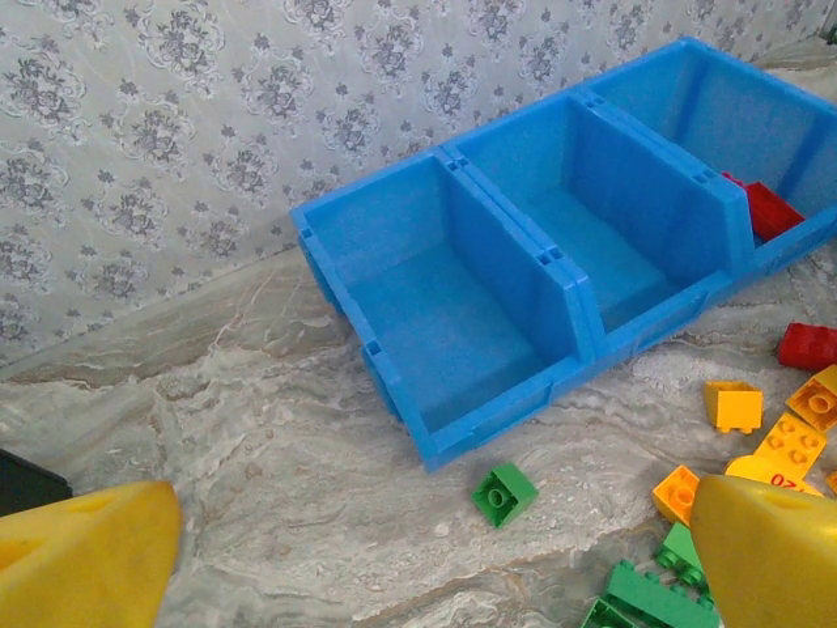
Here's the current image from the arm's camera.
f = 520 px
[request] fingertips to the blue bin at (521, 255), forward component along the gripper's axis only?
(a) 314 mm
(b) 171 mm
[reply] a
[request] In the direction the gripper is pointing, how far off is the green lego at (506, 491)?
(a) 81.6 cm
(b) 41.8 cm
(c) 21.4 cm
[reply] c
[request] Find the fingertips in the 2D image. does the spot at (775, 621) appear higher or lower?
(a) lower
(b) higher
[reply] a
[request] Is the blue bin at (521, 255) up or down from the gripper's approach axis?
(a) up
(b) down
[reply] b
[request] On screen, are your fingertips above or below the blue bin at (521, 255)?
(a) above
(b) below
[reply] b
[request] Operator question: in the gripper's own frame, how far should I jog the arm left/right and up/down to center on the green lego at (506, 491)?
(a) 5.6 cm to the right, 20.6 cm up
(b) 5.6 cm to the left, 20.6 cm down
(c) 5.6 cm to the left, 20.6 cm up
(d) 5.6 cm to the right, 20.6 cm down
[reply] d
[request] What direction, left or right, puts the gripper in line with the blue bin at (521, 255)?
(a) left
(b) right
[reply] b
